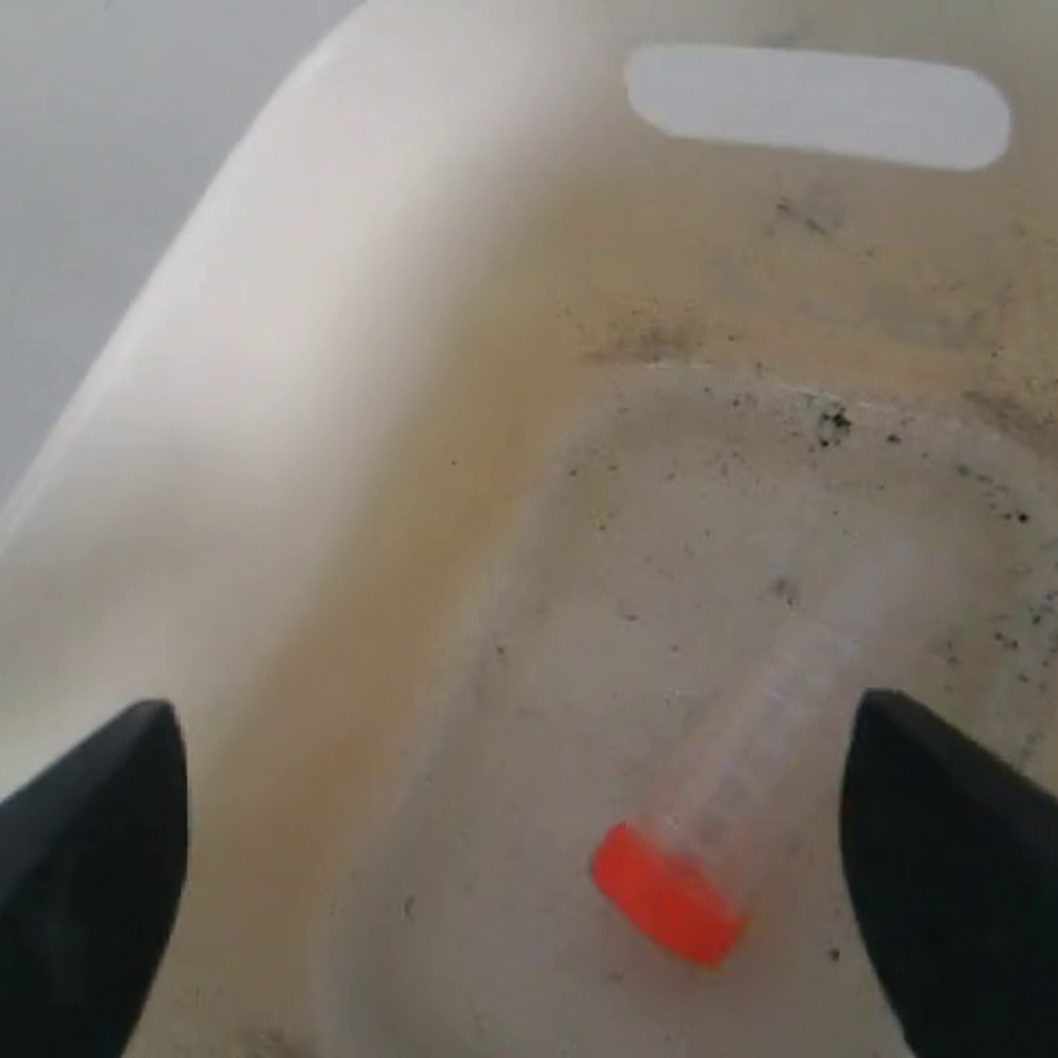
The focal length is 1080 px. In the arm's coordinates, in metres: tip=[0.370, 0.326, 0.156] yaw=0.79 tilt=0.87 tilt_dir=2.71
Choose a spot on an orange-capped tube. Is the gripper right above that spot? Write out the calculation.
Orange-capped tube: pixel (743, 772)
Where the gripper would land: (753, 895)
Offset right in the image ≈ 0.000 m
Offset up in the image ≈ 0.027 m
Image right, in the arm's axes = (cos(yaw), sin(yaw)) = (cos(0.79), sin(0.79)) = (0.704, 0.710)
Image up, in the arm's axes = (-sin(yaw), cos(yaw)) = (-0.710, 0.704)
Move = offset right × image right + offset up × image up = 0.000 × (0.704, 0.710) + 0.027 × (-0.710, 0.704) = (-0.019, 0.019) m
Goal = tip + move = (0.370, 0.326) + (-0.019, 0.019) = (0.351, 0.345) m
Distance to move = √((-0.019)² + 0.019²) = 0.027 m
Lined up (within 0.02 m)? 0.027 ≥ 0.02, so no
